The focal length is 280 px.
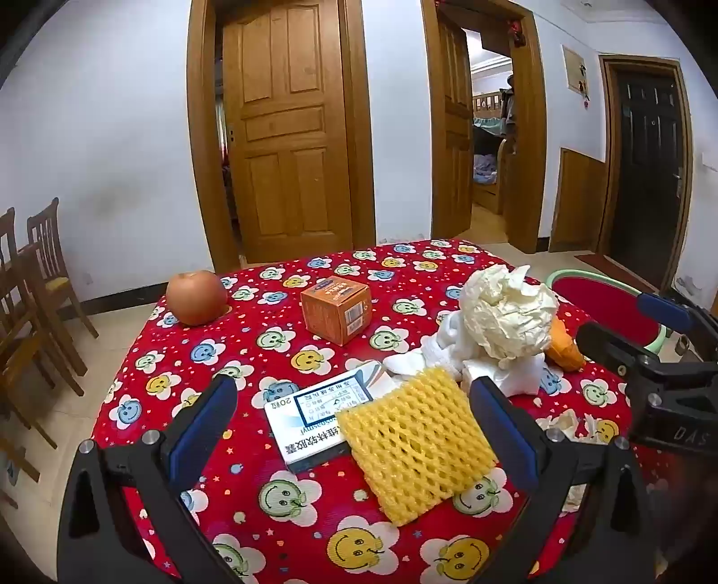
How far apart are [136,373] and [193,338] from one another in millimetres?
79

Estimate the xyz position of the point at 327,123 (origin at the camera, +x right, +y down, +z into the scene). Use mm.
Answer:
(-168, -1039, 1412)

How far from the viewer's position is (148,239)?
1307 mm

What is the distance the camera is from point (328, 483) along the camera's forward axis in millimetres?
138

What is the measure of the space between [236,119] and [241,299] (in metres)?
1.687

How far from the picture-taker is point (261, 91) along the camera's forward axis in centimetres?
130.6

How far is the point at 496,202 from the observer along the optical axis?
2840 millimetres

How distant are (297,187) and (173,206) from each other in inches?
30.85

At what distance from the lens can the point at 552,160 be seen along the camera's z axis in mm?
1496

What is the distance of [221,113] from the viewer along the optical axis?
1413mm

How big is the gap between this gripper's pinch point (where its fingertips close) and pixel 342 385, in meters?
0.058

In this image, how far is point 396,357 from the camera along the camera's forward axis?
212 mm

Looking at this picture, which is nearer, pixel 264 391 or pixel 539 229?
pixel 264 391

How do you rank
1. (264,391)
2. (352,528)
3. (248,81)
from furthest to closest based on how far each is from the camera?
(248,81) > (264,391) > (352,528)

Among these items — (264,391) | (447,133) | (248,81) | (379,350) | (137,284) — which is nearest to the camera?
(264,391)

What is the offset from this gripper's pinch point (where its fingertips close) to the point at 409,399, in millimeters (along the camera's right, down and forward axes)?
(32, 24, 20)

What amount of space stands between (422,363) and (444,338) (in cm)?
2.6

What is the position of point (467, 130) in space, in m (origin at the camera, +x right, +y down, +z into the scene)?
(0.950, -1.411, 1.883)

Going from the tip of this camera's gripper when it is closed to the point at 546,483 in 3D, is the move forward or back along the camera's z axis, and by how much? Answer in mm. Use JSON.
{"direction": "back", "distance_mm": 86}

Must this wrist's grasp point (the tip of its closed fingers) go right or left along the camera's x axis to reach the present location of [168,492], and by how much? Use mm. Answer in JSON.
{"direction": "left", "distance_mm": 44}

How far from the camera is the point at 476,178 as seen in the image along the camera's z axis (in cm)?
326.1

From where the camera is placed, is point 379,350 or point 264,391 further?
point 379,350

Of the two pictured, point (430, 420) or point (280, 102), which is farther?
point (280, 102)

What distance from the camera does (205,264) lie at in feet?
4.860

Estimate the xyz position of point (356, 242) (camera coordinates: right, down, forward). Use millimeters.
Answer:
(10, -341, 1685)

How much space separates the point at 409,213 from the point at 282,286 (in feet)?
4.451

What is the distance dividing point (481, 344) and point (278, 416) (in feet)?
0.450
